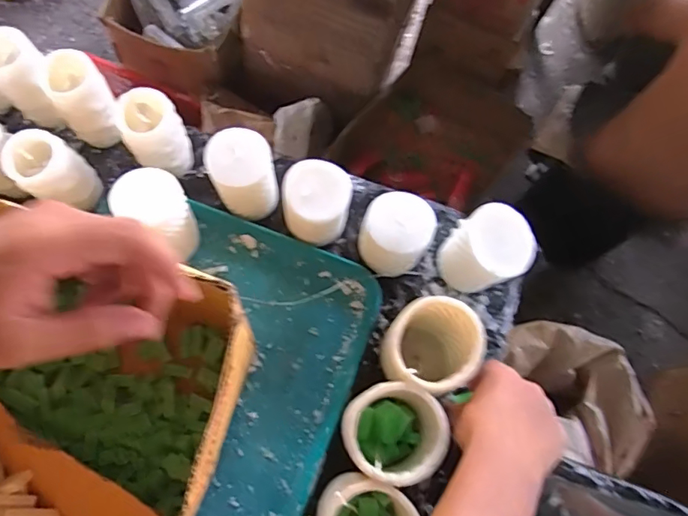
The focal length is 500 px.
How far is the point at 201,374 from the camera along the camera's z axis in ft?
1.67

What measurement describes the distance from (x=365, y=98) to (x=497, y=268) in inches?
31.81

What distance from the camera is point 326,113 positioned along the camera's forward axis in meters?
1.27

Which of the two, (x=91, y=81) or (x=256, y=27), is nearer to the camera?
(x=91, y=81)

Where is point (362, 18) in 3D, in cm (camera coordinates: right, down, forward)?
(3.6, -48.7, 101.8)

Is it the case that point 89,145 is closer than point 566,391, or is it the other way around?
point 89,145

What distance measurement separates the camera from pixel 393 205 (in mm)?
513

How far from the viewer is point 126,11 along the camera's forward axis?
1207 millimetres

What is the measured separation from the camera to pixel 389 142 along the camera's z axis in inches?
54.62

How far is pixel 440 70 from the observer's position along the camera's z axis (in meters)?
1.23

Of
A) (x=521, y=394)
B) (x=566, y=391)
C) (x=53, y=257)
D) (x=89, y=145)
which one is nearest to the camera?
(x=53, y=257)

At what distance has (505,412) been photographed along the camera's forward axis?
0.43 m

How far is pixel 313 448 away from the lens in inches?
20.33

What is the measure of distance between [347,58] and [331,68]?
5.5 centimetres

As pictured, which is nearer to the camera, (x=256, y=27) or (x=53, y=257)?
(x=53, y=257)

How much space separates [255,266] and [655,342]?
1.11 meters

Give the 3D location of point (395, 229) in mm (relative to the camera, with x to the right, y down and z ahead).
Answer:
(51, -29, 510)

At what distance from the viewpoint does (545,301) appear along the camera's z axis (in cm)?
134.5

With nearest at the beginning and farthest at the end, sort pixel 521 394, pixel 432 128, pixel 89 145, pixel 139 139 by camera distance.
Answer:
pixel 521 394, pixel 139 139, pixel 89 145, pixel 432 128

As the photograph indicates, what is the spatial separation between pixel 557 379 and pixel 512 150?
2.124ft

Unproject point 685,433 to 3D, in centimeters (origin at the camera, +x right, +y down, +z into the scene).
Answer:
(69.4, 35.8, 107.0)

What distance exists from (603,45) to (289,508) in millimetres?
1742

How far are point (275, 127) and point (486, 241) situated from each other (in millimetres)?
762
